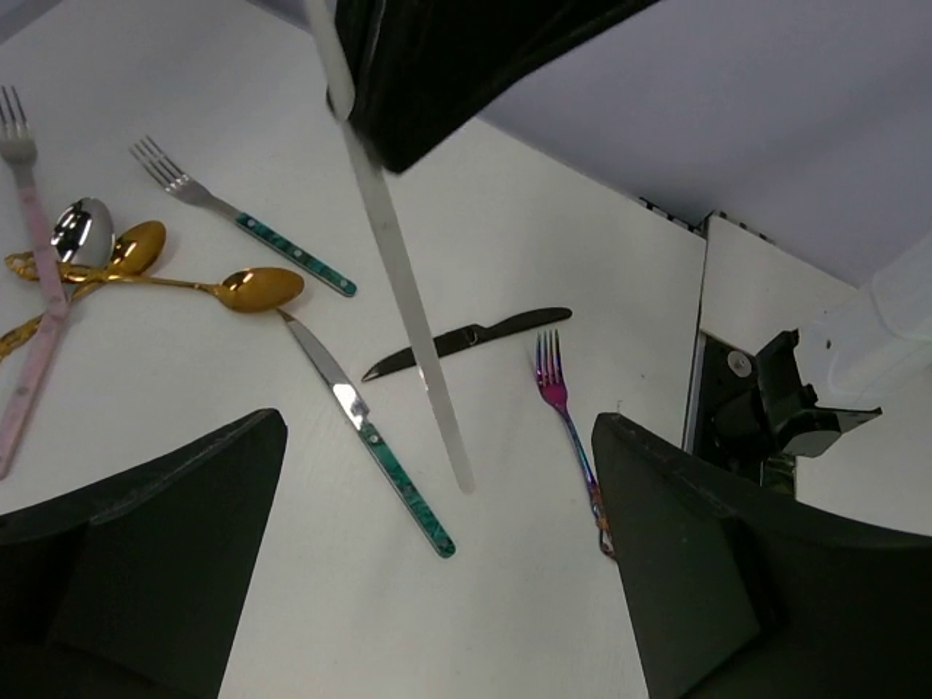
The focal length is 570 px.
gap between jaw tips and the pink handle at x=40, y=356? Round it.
~36 cm.
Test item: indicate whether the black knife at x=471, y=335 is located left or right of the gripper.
Right.
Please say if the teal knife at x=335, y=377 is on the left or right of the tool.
Left.
